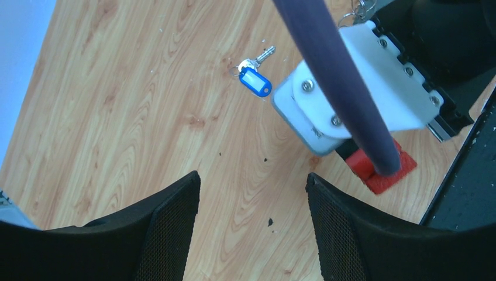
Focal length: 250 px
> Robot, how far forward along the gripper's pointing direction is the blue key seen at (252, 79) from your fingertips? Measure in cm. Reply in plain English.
The blue key seen at (252, 79) lies ahead of the gripper tips, along the gripper axis, by 18.1 cm.
